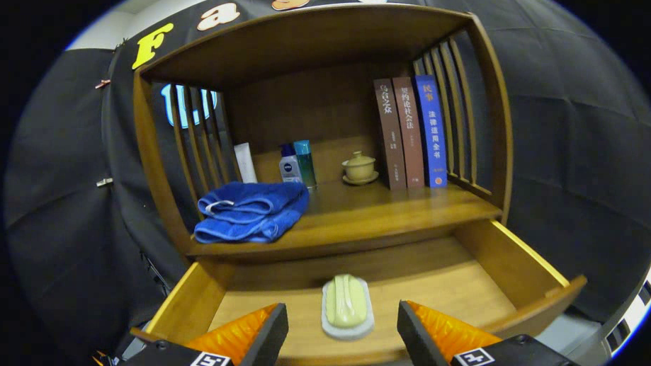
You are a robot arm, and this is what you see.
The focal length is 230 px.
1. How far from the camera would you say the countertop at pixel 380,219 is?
35.5 cm
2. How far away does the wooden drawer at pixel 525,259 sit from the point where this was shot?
20.1 cm
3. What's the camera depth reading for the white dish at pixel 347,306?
27.3 cm
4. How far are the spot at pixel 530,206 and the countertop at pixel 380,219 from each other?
80.5 cm
